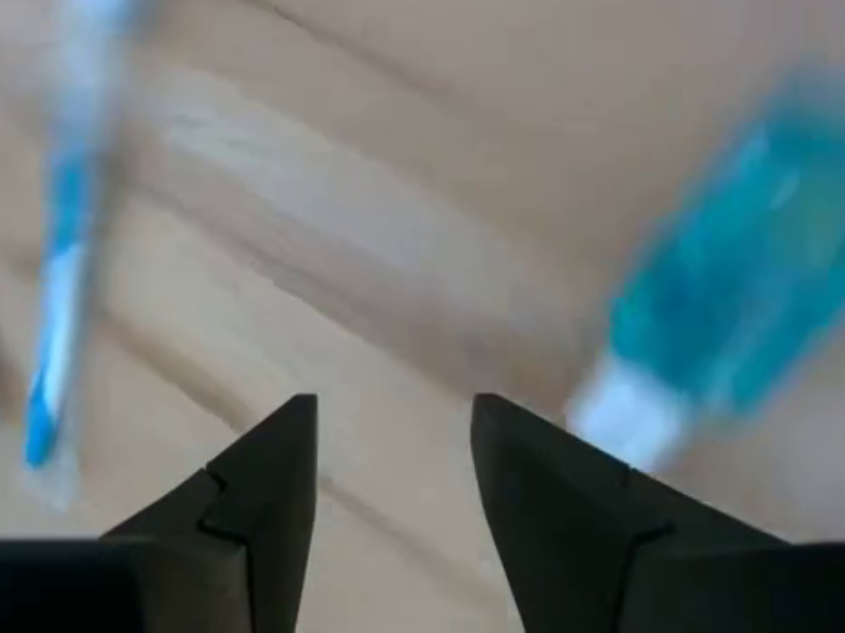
Sighting down the gripper, is the tube within 3.4 cm of that line? True or false? false
Can you tell how far the tube is from the camera? Answer in cm. Just the number. 13.6
